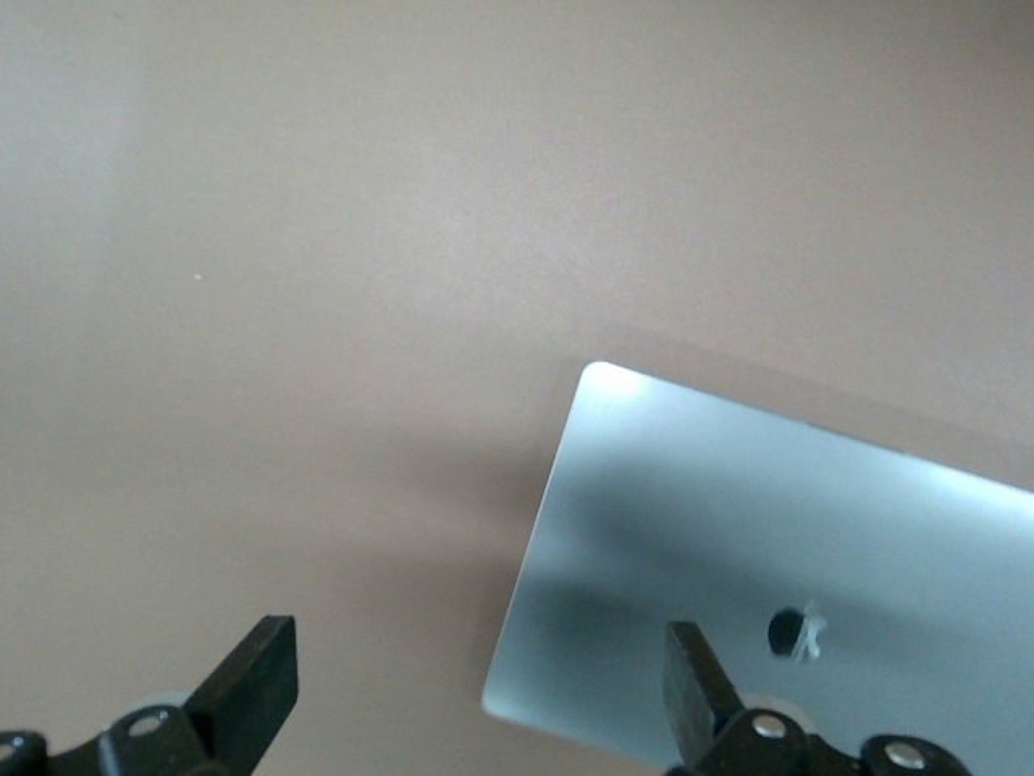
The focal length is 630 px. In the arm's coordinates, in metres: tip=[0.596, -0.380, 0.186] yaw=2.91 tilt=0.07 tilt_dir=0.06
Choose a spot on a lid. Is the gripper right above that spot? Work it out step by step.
Lid: pixel (776, 552)
Going straight down, the gripper lands at: (525, 469)
Error right in the picture ≈ 0.138 m
Error up in the picture ≈ -0.046 m
Picture right, in the arm's axes = (cos(yaw), sin(yaw)) = (cos(2.91), sin(2.91)) = (-0.973, 0.230)
Picture up, in the arm's axes = (-sin(yaw), cos(yaw)) = (-0.230, -0.973)
Move = error right × picture right + error up × picture up = 0.138 × (-0.973, 0.230) + (-0.046) × (-0.230, -0.973) = (-0.124, 0.076) m
Goal = tip + move = (0.596, -0.380) + (-0.124, 0.076) = (0.472, -0.304) m
Distance to move = √((-0.124)² + 0.076²) = 0.145 m
Lined up (within 0.02 m)? 0.145 ≥ 0.02, so no
